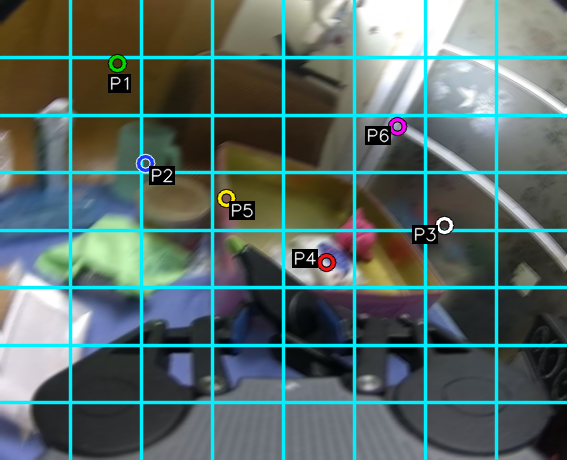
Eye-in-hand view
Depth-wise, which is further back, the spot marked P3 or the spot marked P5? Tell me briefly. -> the spot marked P3
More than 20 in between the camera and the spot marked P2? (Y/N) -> N
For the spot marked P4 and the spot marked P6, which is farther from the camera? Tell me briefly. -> I think the spot marked P6.
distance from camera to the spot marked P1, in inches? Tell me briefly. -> Its depth is about 10.1 in.
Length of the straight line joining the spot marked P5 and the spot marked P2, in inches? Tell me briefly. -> Best guess: 5.7 in.
